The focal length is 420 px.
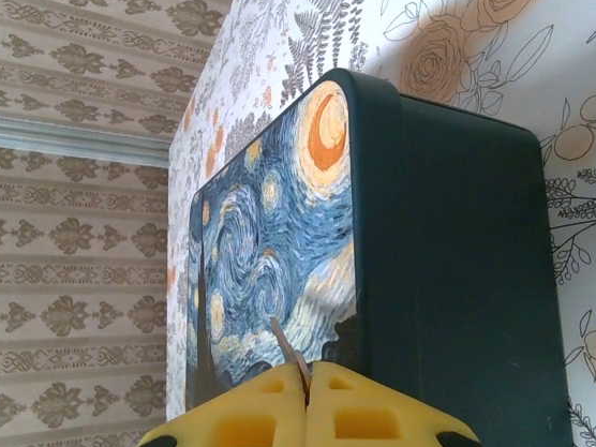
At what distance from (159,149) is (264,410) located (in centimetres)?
83.7

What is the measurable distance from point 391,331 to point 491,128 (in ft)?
0.23

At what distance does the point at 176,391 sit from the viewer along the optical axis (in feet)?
1.96

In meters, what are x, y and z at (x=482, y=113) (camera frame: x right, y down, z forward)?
(0.070, -0.042, 0.157)

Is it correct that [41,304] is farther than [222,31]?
Yes

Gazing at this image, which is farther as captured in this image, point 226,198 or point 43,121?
point 43,121

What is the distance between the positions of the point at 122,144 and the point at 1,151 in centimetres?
20.2

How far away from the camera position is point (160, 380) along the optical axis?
0.75 meters

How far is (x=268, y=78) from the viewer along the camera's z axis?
1.173 ft

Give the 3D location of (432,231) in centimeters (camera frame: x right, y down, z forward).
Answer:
(3.3, 0.2, 10.2)

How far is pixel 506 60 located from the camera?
15.0cm

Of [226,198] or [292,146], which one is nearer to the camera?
[292,146]

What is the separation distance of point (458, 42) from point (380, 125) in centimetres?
9.9

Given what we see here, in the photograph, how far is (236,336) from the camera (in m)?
0.16

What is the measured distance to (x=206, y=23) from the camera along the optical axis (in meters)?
0.56

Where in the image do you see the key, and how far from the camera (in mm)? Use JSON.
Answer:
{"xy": [284, 346], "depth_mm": 116}

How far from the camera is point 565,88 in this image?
5.11 inches

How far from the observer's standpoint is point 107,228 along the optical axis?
783 millimetres
